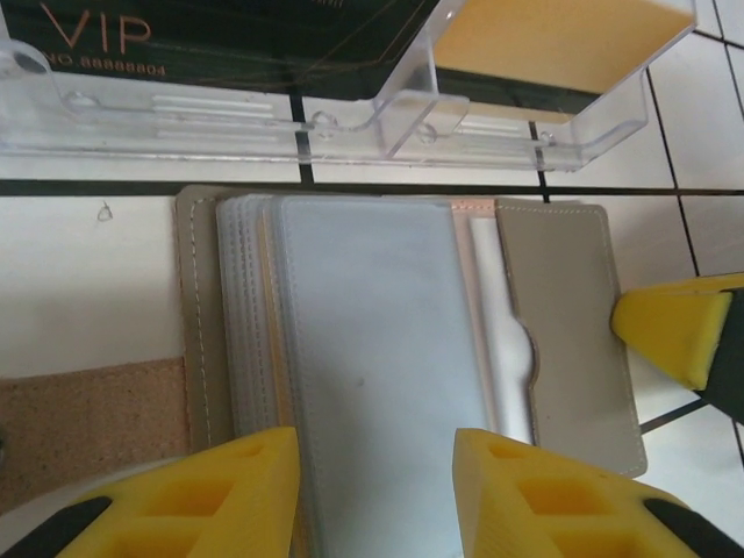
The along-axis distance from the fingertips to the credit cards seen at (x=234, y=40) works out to 0.05m.
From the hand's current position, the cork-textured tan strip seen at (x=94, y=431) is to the left.
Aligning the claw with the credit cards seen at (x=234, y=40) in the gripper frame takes 0.03m to the left and 0.08m up.
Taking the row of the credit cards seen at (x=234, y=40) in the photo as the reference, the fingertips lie below it.
